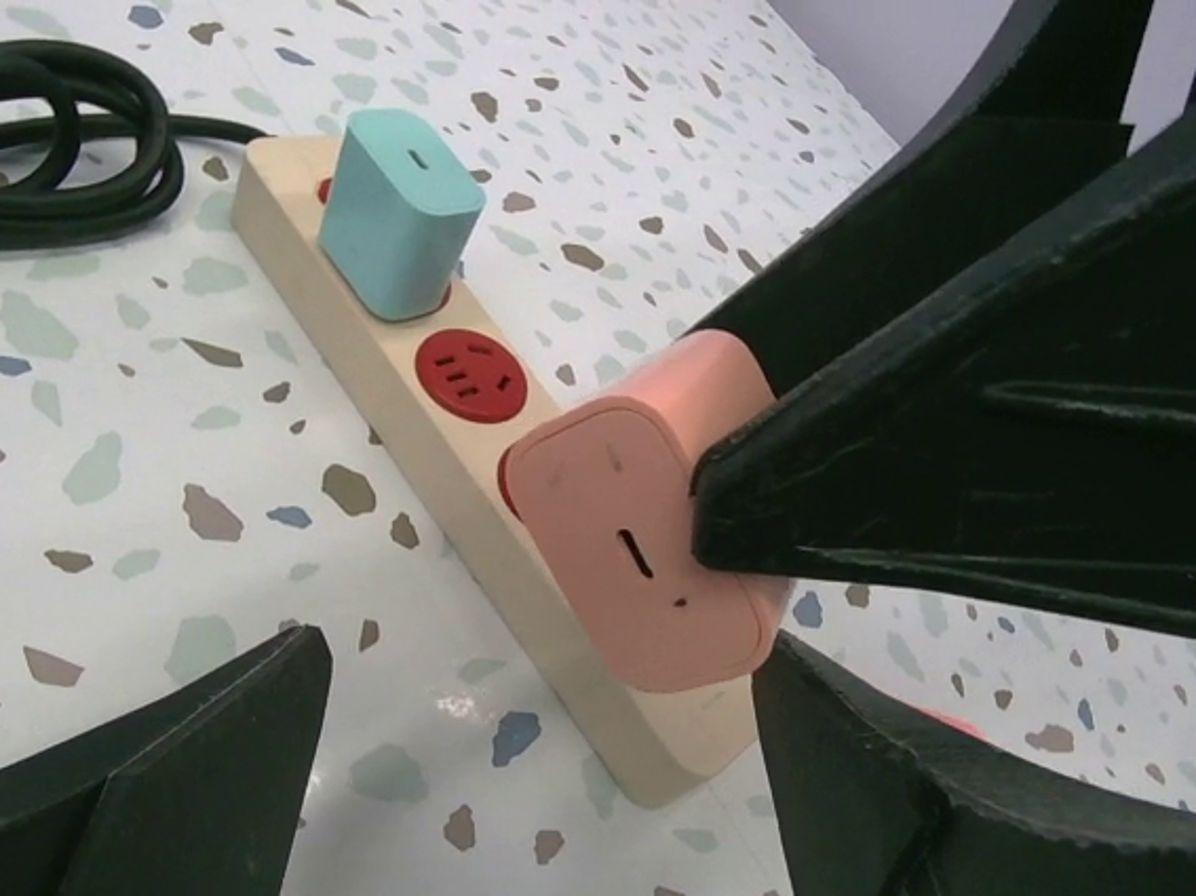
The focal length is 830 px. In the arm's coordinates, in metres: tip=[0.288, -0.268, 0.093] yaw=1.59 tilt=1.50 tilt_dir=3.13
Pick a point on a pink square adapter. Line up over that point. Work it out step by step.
Pink square adapter: pixel (600, 475)
Where the gripper would land: (537, 648)
Gap right in the image ≈ -0.012 m (measured parallel to the ground, though from here the point appears right of the landing spot)
Gap up in the image ≈ -0.002 m
Image right, in the arm's axes = (cos(yaw), sin(yaw)) = (cos(1.59), sin(1.59)) = (-0.019, 1.000)
Image up, in the arm's axes = (-sin(yaw), cos(yaw)) = (-1.000, -0.019)
Move = gap right × image right + gap up × image up = -0.012 × (-0.019, 1.000) + (-0.002) × (-1.000, -0.019) = (0.002, -0.012) m
New position = tip + move = (0.288, -0.268) + (0.002, -0.012) = (0.290, -0.280) m
Length of the move = √(0.002² + (-0.012)²) = 0.012 m
Lined up to begin with (within 0.02 m)? 0.012 < 0.02, so yes
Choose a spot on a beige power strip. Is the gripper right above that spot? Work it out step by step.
Beige power strip: pixel (661, 743)
Where the gripper would land: (537, 648)
Gap right in the image ≈ 0.059 m
Gap up in the image ≈ 0.014 m (measured parallel to the ground, though from here the point appears below the landing spot)
Image right, in the arm's axes = (cos(yaw), sin(yaw)) = (cos(1.59), sin(1.59)) = (-0.019, 1.000)
Image up, in the arm's axes = (-sin(yaw), cos(yaw)) = (-1.000, -0.019)
Move = gap right × image right + gap up × image up = 0.059 × (-0.019, 1.000) + 0.014 × (-1.000, -0.019) = (-0.015, 0.059) m
New position = tip + move = (0.288, -0.268) + (-0.015, 0.059) = (0.273, -0.209) m
Length of the move = √((-0.015)² + 0.059²) = 0.061 m
Lined up (within 0.02 m)? 0.061 ≥ 0.02, so no
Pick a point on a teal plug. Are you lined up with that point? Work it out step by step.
Teal plug: pixel (403, 209)
Where the gripper would land: (537, 648)
Gap right in the image ≈ -0.040 m
Gap up in the image ≈ 0.129 m
Image right, in the arm's axes = (cos(yaw), sin(yaw)) = (cos(1.59), sin(1.59)) = (-0.019, 1.000)
Image up, in the arm's axes = (-sin(yaw), cos(yaw)) = (-1.000, -0.019)
Move = gap right × image right + gap up × image up = -0.040 × (-0.019, 1.000) + 0.129 × (-1.000, -0.019) = (-0.128, -0.042) m
New position = tip + move = (0.288, -0.268) + (-0.128, -0.042) = (0.160, -0.310) m
Length of the move = √((-0.128)² + (-0.042)²) = 0.135 m
Lined up (within 0.02 m)? 0.135 ≥ 0.02, so no
